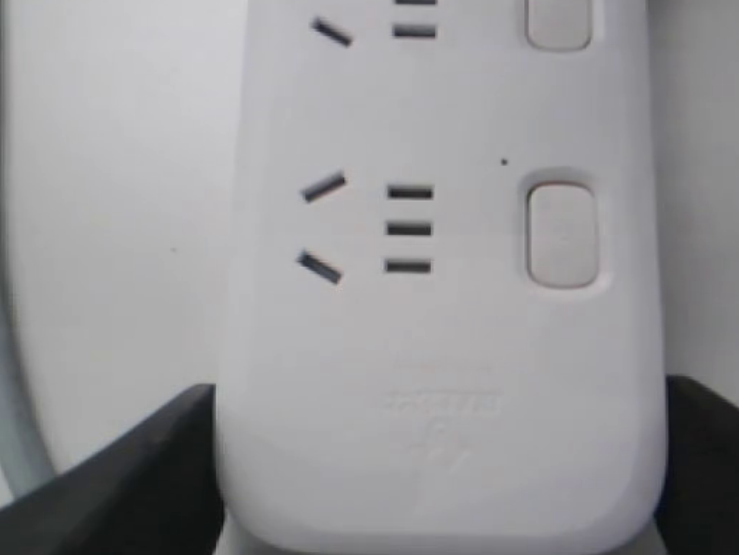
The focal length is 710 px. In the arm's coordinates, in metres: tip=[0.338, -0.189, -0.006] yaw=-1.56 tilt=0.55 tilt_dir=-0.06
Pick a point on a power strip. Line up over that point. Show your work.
Power strip: at (435, 319)
Going straight down, the gripper lands at: (442, 461)
Offset right in the picture ≈ -0.002 m
Offset up in the picture ≈ 0.021 m
Picture right, in the arm's axes = (cos(yaw), sin(yaw)) = (cos(-1.56), sin(-1.56)) = (0.011, -1.000)
Picture up, in the arm's axes = (-sin(yaw), cos(yaw)) = (1.000, 0.011)
Move = offset right · picture right + offset up · picture up = -0.002 · (0.011, -1.000) + 0.021 · (1.000, 0.011) = (0.021, 0.002) m
Goal = tip + move = (0.338, -0.189) + (0.021, 0.002) = (0.359, -0.187) m
Distance to move = √(0.021² + 0.002²) = 0.021 m
Lined up already (within 0.02 m)? 0.021 ≥ 0.02, so no
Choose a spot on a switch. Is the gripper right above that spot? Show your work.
Switch: at (562, 234)
Going straight down, the gripper lands at: (442, 461)
Offset right in the picture ≈ 0.018 m
Offset up in the picture ≈ 0.035 m
Picture right, in the arm's axes = (cos(yaw), sin(yaw)) = (cos(-1.56), sin(-1.56)) = (0.011, -1.000)
Picture up, in the arm's axes = (-sin(yaw), cos(yaw)) = (1.000, 0.011)
Move = offset right · picture right + offset up · picture up = 0.018 · (0.011, -1.000) + 0.035 · (1.000, 0.011) = (0.035, -0.018) m
Goal = tip + move = (0.338, -0.189) + (0.035, -0.018) = (0.373, -0.207) m
Distance to move = √(0.035² + (-0.018)²) = 0.039 m
Lined up (within 0.02 m)? 0.039 ≥ 0.02, so no
